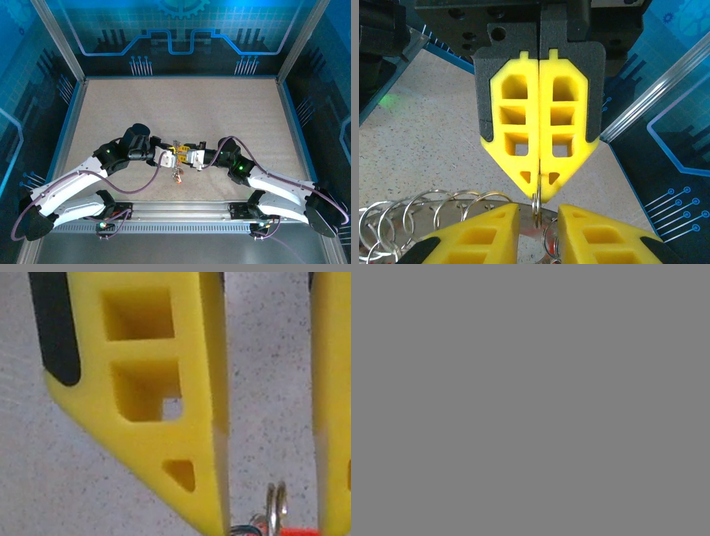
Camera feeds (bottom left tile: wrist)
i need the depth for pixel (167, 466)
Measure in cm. Around 8.7 centimetres.
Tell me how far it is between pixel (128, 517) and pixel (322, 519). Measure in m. Close to 0.383 metres.
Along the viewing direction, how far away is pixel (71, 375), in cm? That's 8.6 centimetres.
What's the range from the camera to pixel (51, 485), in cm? The depth is 55.5 centimetres.
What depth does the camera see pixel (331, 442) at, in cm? Roughly 8.0 centimetres from the viewpoint.
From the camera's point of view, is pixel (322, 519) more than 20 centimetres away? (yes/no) No.
